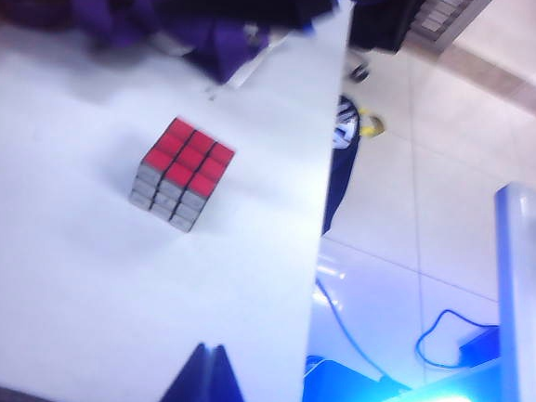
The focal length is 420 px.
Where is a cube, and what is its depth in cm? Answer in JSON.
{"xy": [182, 174], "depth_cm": 31.9}
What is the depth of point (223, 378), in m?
0.08
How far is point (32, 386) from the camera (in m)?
0.27
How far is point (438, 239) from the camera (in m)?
1.53
